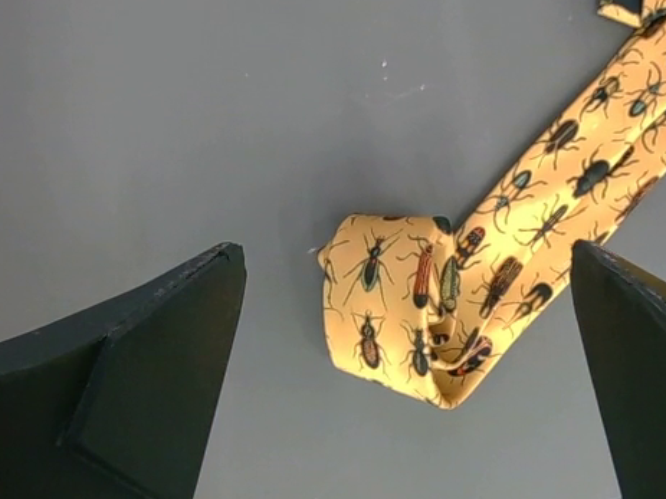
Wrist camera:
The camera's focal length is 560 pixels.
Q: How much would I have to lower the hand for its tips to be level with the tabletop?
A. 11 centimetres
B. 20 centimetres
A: A. 11 centimetres
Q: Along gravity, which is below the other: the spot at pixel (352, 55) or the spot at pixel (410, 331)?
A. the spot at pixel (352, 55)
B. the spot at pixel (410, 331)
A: A. the spot at pixel (352, 55)
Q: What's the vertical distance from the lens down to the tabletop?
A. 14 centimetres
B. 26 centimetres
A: B. 26 centimetres
